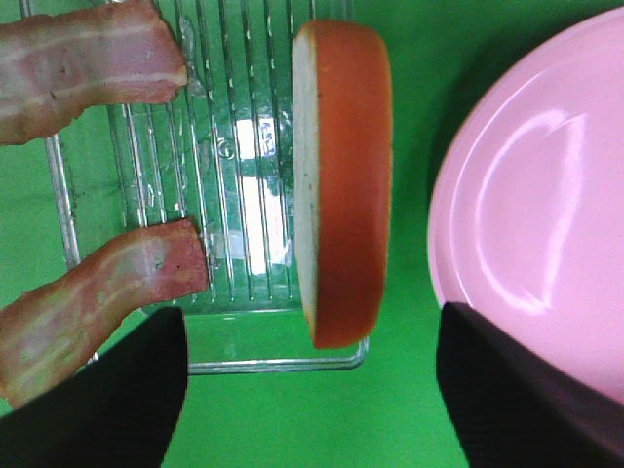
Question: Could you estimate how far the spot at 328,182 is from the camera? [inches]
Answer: I'd estimate 4.6 inches.

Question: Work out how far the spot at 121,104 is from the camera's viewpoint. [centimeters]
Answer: Close to 24.9 centimeters.

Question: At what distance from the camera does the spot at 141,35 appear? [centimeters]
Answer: Around 23.7 centimeters.

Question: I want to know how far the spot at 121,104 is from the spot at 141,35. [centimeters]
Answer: About 3.7 centimeters.

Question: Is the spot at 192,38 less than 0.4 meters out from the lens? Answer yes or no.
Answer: yes

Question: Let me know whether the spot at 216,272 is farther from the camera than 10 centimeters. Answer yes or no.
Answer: yes

